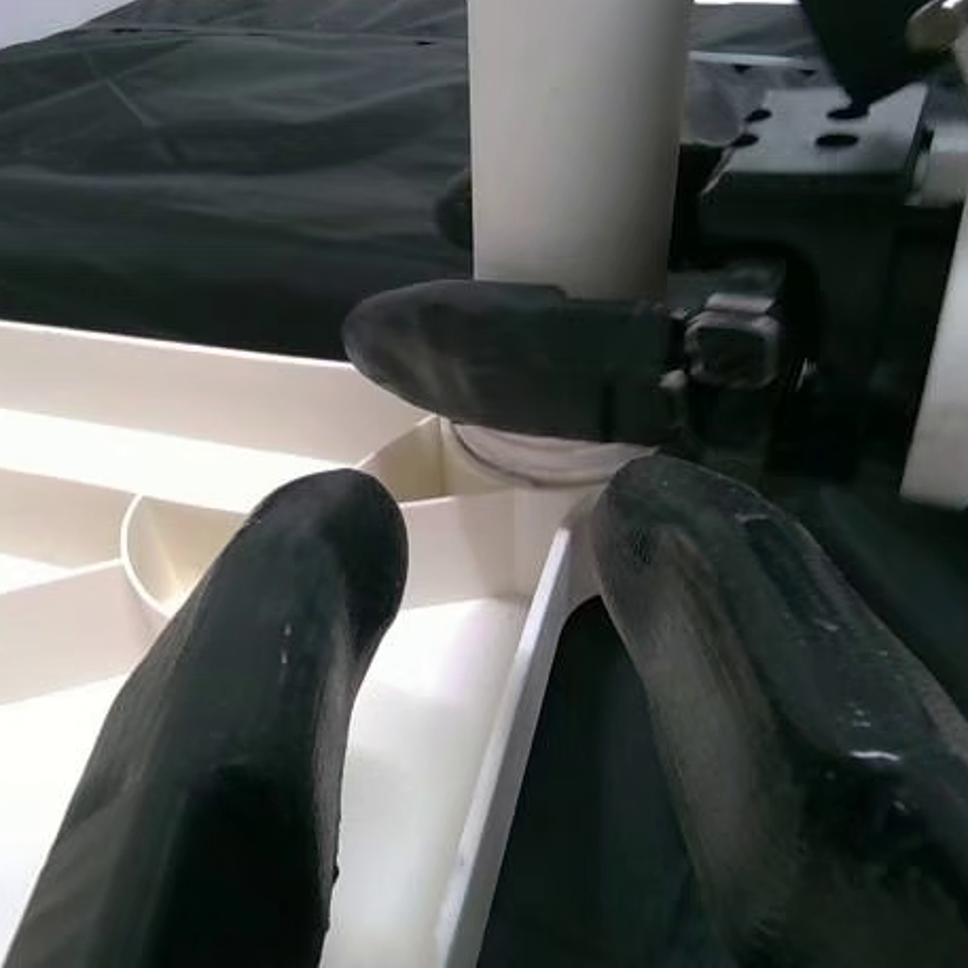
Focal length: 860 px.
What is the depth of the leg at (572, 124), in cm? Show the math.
Actual span ~ 3.0 cm
Endpoints: (473, 124), (678, 124)
Span in the image = 678 - 473 = 205 px
Distance from the camera = focal length * actual span / span in the image = 860 * 3.0 / 205 = 12.6 cm
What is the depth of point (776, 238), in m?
0.115
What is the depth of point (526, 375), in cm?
12.7
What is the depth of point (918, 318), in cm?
11.1
